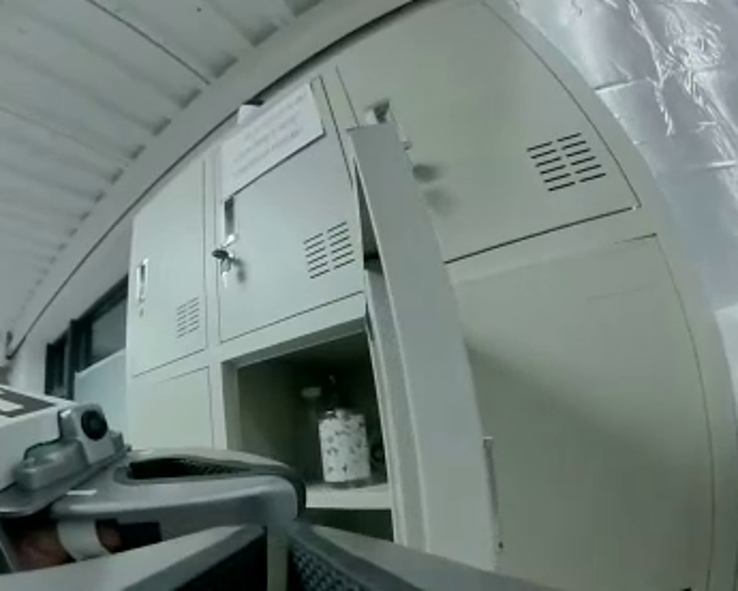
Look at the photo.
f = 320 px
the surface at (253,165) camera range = 0.533 metres.
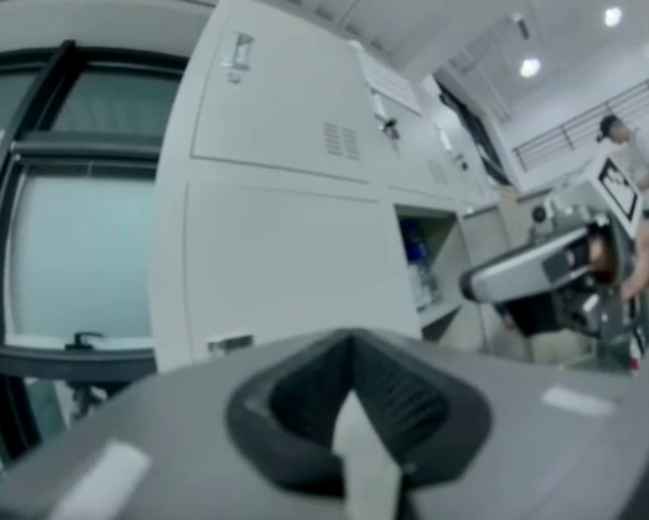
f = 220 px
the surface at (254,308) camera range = 0.206 metres.
